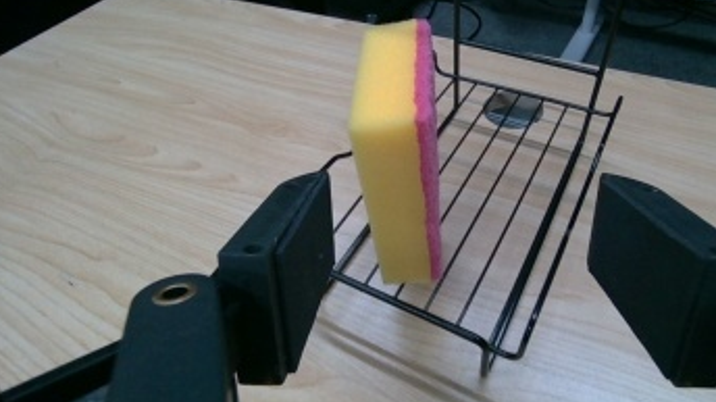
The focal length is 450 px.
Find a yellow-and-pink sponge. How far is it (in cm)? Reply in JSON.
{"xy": [398, 153], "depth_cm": 16.3}
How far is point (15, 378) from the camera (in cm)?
25.4
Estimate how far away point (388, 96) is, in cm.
16.4
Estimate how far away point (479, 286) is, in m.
0.272
